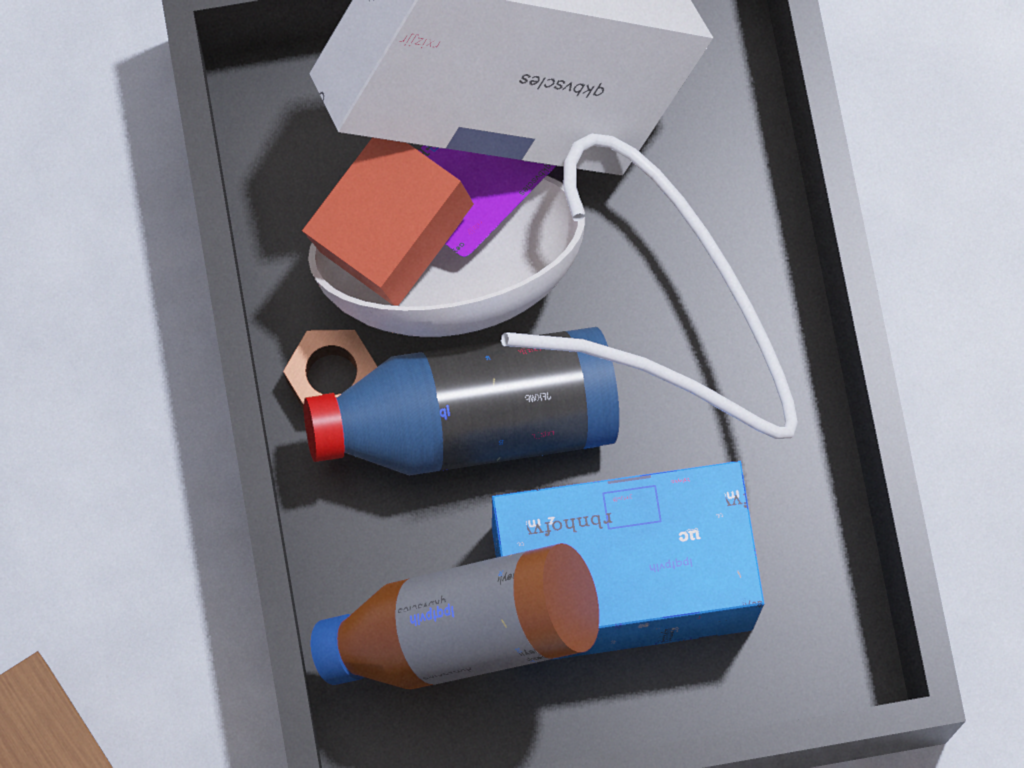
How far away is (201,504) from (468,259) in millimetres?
171

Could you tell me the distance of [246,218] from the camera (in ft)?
6.00

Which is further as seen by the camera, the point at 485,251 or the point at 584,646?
the point at 485,251

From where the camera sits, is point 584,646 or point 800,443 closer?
point 584,646

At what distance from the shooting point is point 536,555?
1.66 meters

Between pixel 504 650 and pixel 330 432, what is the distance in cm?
14.5

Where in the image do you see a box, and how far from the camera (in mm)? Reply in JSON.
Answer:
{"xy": [649, 550], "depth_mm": 1718}

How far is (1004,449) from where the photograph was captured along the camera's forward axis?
1.81m

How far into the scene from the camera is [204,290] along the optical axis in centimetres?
182.2

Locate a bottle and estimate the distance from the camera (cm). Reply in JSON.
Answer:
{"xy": [470, 407], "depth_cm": 174.3}

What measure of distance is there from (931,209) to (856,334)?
118 millimetres

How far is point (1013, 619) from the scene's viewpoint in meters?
1.79

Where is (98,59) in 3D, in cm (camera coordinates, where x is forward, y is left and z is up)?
(184.8, 19.9, 15.6)

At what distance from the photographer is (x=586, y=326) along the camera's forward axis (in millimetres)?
1817

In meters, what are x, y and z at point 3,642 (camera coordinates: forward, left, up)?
(1.783, 0.237, -0.120)

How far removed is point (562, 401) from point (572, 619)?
12.7 cm

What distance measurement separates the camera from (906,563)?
172.0 centimetres

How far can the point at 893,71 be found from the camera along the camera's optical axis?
1.85 meters
